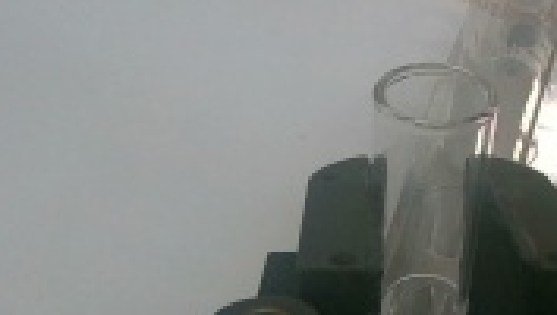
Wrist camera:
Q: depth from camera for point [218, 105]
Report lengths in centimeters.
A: 26.7 cm
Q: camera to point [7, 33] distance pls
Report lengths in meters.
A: 0.305 m
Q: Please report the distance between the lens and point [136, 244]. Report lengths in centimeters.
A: 21.6 cm
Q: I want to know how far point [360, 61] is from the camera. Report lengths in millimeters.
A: 286 mm
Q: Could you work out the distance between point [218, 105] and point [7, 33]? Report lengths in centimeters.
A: 10.1 cm
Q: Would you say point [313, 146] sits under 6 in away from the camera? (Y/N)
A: N
